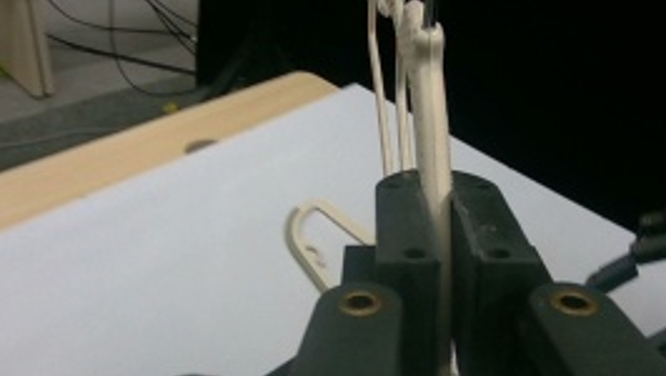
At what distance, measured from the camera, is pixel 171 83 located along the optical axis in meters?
1.764

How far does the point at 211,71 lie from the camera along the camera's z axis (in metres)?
1.523

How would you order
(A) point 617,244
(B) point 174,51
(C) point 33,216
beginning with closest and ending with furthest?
(C) point 33,216 → (A) point 617,244 → (B) point 174,51

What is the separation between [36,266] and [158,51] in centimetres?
155.5

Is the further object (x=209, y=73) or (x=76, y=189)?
(x=209, y=73)

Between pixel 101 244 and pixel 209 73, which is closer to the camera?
pixel 101 244

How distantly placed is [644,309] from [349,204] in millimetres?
306

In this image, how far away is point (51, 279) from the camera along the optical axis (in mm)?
433

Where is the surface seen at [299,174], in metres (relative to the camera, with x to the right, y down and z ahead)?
(-0.034, -0.015, 0.578)

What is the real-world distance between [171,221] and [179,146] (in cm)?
13.2

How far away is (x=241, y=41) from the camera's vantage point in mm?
1449

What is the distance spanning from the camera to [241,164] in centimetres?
57.5

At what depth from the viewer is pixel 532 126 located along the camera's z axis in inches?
42.37

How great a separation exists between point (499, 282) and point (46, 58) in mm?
1695

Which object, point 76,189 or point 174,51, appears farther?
point 174,51

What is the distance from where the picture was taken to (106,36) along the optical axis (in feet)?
6.207

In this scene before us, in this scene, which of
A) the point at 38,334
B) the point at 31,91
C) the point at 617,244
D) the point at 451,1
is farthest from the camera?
the point at 31,91

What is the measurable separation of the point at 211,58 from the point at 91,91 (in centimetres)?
42.2

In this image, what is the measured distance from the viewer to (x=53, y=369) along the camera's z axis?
37.8 centimetres

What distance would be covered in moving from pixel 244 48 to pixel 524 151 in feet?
2.522

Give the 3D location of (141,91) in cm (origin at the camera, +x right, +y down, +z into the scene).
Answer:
(-57.6, -29.4, 171.2)

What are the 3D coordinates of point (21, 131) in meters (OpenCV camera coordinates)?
(-0.800, -0.147, 1.487)

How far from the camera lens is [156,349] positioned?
399 mm
